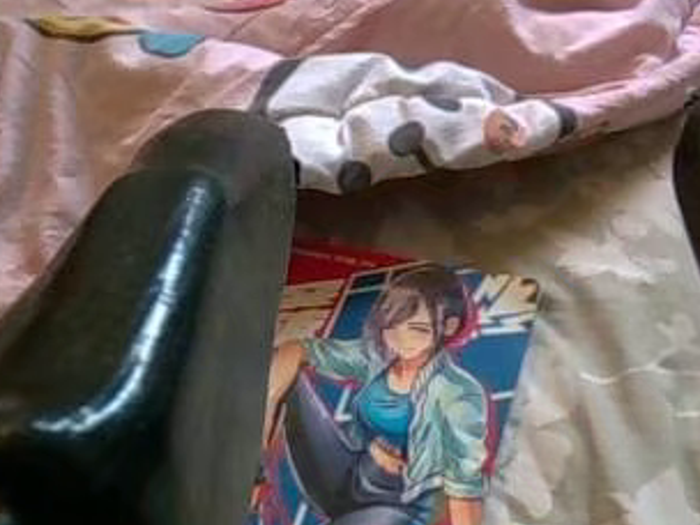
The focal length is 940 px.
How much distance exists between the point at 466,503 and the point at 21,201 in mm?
265

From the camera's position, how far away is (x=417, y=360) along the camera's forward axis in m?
0.424

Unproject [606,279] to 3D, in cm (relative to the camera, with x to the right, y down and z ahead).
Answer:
(12.7, 0.9, 44.7)

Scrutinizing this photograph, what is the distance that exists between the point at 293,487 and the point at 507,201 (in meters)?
0.190

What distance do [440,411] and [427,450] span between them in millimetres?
20

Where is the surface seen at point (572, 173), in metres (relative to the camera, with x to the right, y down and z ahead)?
(0.121, -0.048, 0.495)

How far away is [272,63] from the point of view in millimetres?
464

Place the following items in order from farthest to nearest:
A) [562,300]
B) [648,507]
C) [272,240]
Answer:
[562,300], [648,507], [272,240]

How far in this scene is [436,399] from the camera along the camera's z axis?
0.411m

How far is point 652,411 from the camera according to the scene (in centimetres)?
39.8

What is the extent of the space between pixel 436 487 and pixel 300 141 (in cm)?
16.5

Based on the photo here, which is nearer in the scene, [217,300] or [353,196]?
[217,300]

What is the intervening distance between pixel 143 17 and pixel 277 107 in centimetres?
13.6

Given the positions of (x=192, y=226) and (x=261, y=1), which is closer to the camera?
(x=192, y=226)

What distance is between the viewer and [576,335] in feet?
1.401

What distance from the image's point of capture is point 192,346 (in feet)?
0.212

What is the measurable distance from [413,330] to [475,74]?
0.463ft

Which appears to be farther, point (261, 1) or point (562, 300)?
point (261, 1)

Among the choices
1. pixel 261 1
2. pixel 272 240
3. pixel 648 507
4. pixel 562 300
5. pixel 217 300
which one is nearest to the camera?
pixel 217 300

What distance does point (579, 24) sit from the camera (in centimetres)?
52.6

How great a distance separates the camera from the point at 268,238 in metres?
0.088

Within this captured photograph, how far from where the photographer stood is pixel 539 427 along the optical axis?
399mm

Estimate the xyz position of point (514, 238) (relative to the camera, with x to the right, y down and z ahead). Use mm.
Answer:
(84, -12, 470)
